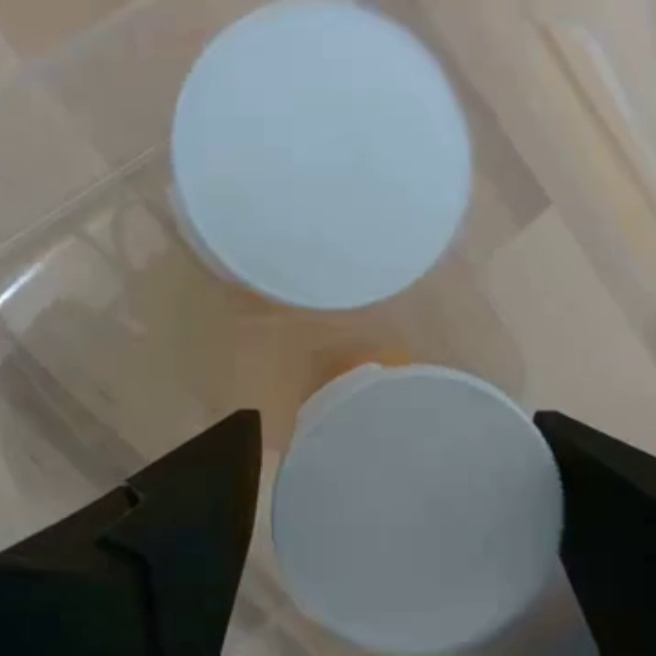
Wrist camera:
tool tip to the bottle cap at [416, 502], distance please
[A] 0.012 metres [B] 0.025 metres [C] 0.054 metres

[B]

